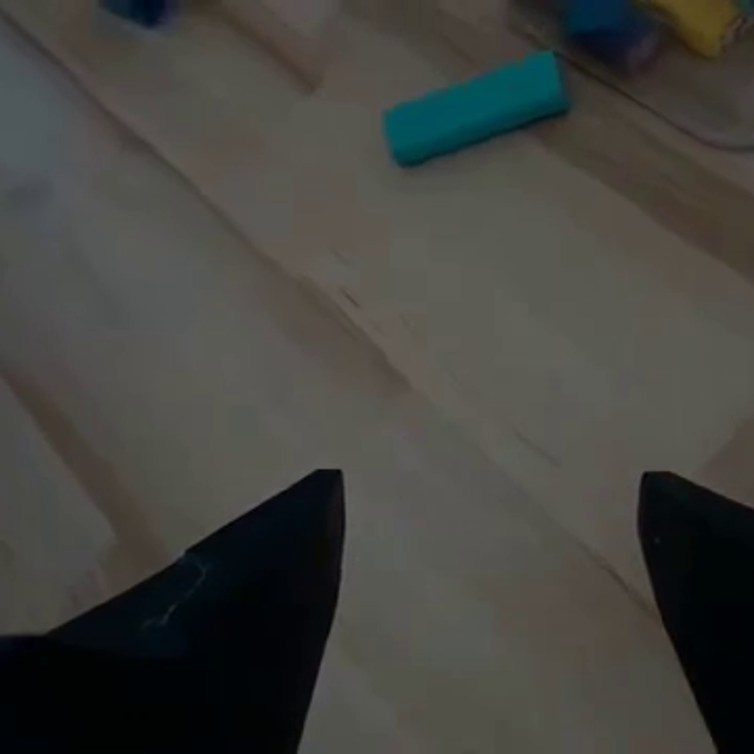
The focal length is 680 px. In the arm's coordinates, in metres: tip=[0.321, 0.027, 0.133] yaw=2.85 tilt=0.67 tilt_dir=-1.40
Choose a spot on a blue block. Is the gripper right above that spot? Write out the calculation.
Blue block: at (480, 107)
Spot straight below the gripper: (600, 517)
Gap right in the picture: about -0.038 m
Gap up in the picture: about 0.166 m
Picture right, in the arm's axes = (cos(yaw), sin(yaw)) = (cos(2.85), sin(2.85)) = (-0.958, 0.287)
Picture up, in the arm's axes = (-sin(yaw), cos(yaw)) = (-0.287, -0.958)
Move = gap right * picture right + gap up * picture up = -0.038 * (-0.958, 0.287) + 0.166 * (-0.287, -0.958) = (-0.011, -0.170) m
Target = tip + move = (0.321, 0.027) + (-0.011, -0.170) = (0.310, -0.143) m
Length of the move = sqrt((-0.011)^2 + (-0.170)^2) = 0.170 m
Lined up (within 0.02 m)? 0.170 >= 0.02, so no
